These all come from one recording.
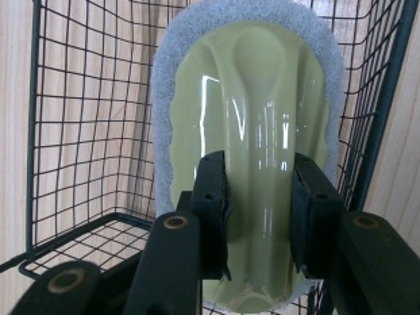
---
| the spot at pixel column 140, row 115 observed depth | 209 mm. |
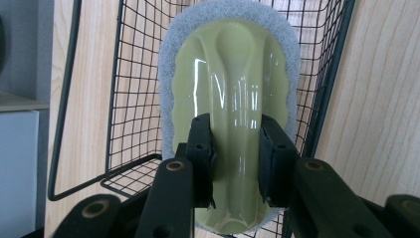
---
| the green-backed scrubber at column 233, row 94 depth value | 86 mm. |
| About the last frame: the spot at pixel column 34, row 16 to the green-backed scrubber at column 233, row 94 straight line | 1541 mm. |
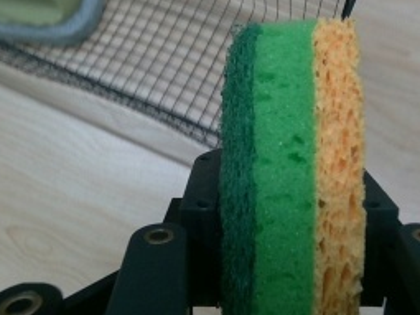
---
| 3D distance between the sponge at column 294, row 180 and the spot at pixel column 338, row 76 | 21 mm. |
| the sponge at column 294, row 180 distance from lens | 62 mm. |
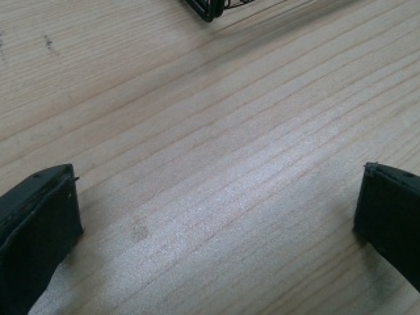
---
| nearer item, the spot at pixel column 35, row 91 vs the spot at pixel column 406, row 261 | The spot at pixel column 406, row 261. |
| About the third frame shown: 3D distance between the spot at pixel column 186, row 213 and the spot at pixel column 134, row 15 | 328 mm. |
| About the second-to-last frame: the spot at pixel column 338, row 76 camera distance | 65 mm. |
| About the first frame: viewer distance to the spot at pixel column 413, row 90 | 150 mm. |
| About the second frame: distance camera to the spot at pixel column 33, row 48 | 1197 mm. |
